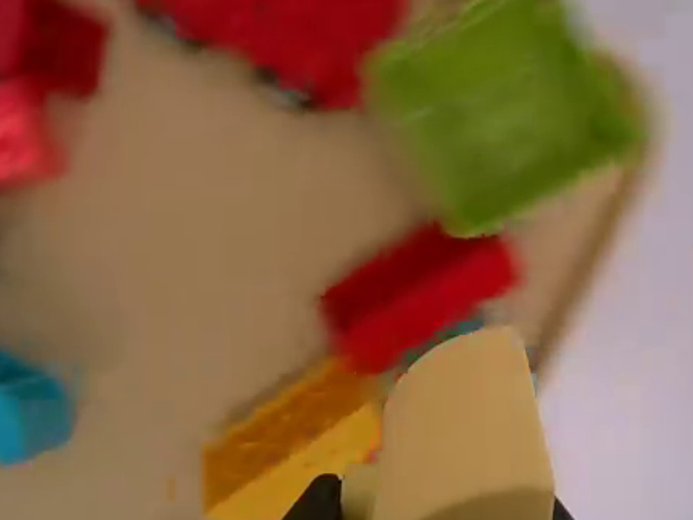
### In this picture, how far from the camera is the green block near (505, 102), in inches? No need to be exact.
8 in

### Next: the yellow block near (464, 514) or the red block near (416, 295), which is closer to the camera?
The yellow block

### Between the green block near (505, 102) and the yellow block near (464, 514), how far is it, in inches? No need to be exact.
6 in

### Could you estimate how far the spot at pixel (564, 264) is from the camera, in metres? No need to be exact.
0.22 m

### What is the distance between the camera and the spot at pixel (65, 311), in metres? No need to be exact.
0.24 m

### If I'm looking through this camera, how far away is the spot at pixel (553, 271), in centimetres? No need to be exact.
22 cm

